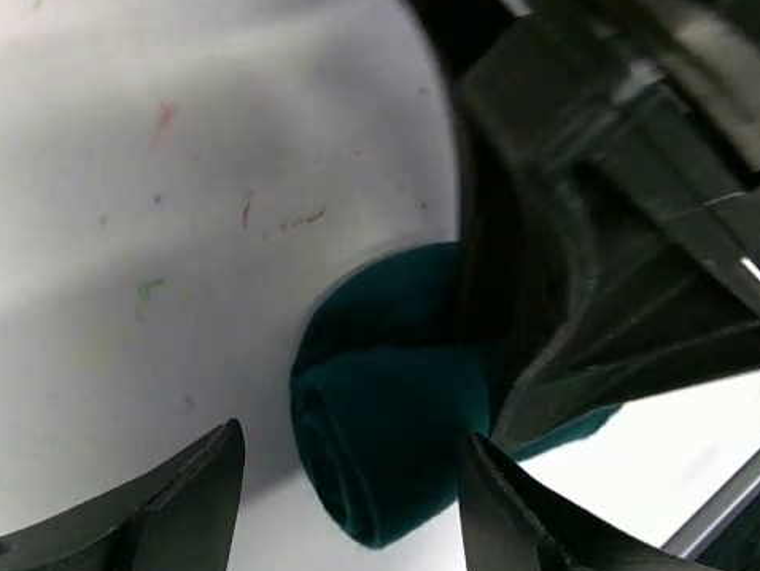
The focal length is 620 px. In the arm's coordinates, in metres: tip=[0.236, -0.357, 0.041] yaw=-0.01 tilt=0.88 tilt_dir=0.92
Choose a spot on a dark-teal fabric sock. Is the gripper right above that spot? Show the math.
Dark-teal fabric sock: at (388, 392)
Where the gripper would land: (349, 442)
Error right in the image ~ 0.011 m
Error up in the image ~ 0.011 m
Image right, in the arm's axes = (cos(yaw), sin(yaw)) = (cos(-0.01), sin(-0.01)) = (1.000, -0.010)
Image up, in the arm's axes = (-sin(yaw), cos(yaw)) = (0.010, 1.000)
Move = error right * image right + error up * image up = 0.011 * (1.000, -0.010) + 0.011 * (0.010, 1.000) = (0.011, 0.011) m
New position = tip + move = (0.236, -0.357) + (0.011, 0.011) = (0.247, -0.346) m
Length of the move = sqrt(0.011**2 + 0.011**2) = 0.016 m
Lined up (within 0.02 m)? 0.016 < 0.02, so yes
